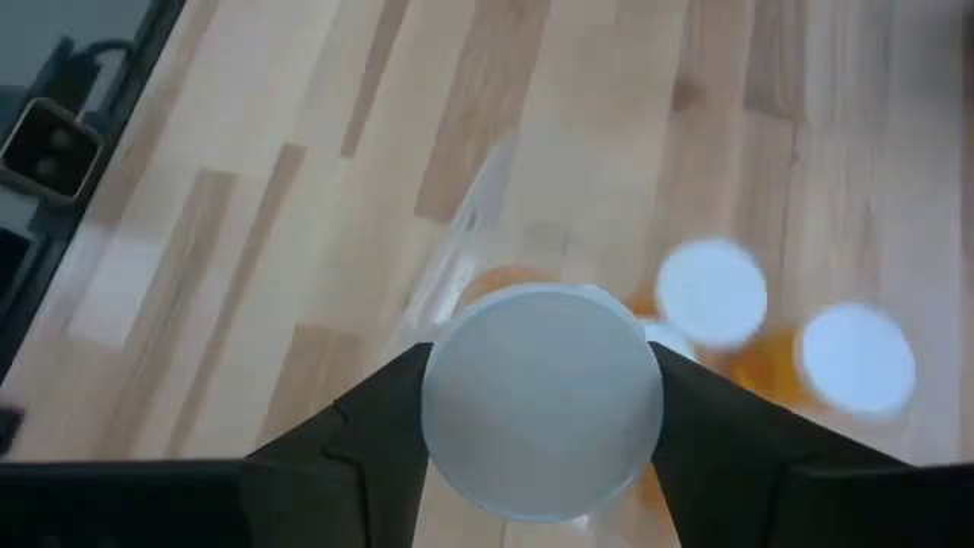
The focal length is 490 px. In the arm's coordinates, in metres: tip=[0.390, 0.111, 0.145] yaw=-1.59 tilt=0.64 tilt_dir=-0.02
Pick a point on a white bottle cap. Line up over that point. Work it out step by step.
White bottle cap: pixel (857, 364)
Going straight down, the gripper lands at: (536, 360)
Error right in the image ≈ 0.135 m
Error up in the image ≈ 0.009 m
Image right, in the arm's axes = (cos(yaw), sin(yaw)) = (cos(-1.59), sin(-1.59)) = (-0.019, -1.000)
Image up, in the arm's axes = (-sin(yaw), cos(yaw)) = (1.000, -0.019)
Move = error right × image right + error up × image up = 0.135 × (-0.019, -1.000) + 0.009 × (1.000, -0.019) = (0.006, -0.135) m
Goal = tip + move = (0.390, 0.111) + (0.006, -0.135) = (0.396, -0.024) m
Length of the move = √(0.006² + (-0.135)²) = 0.135 m
Lined up already (within 0.02 m)? 0.135 ≥ 0.02, so no
